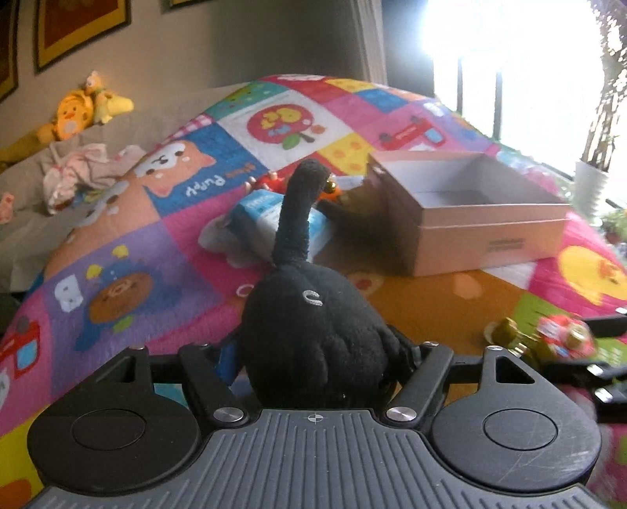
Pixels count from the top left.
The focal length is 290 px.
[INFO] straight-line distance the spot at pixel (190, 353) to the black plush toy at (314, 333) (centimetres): 4
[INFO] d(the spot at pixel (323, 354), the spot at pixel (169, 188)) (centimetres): 40
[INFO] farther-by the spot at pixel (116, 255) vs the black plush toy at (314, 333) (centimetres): 20
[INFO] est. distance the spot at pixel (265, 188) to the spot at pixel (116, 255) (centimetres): 21
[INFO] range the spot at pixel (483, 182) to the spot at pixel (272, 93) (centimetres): 48
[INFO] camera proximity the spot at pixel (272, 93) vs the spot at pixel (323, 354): spot at pixel (323, 354)
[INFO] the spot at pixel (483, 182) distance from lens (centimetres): 40
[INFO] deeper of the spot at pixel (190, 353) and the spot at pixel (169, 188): spot at pixel (169, 188)
